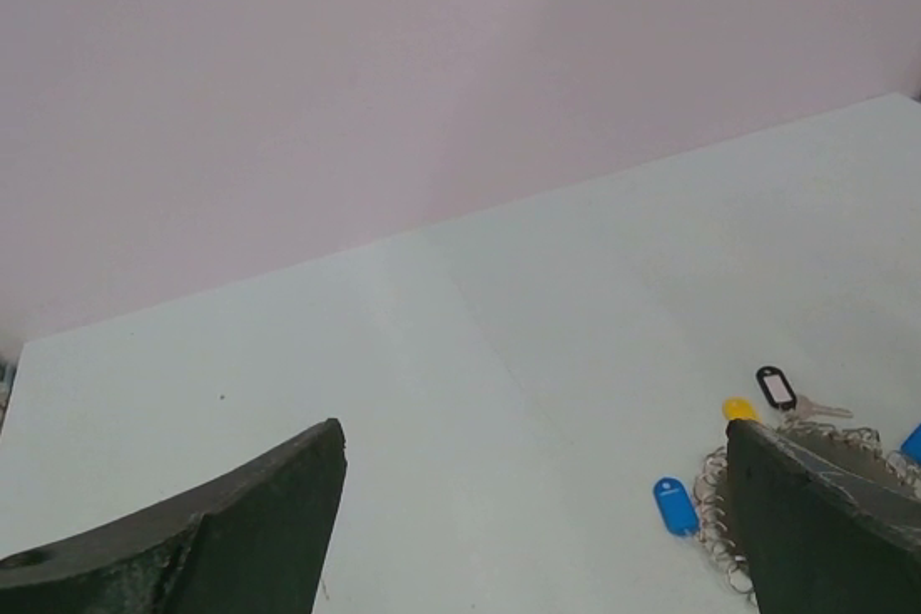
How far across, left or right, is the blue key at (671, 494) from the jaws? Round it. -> Probably 10 cm right.
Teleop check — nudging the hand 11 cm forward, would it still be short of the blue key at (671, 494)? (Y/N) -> Y
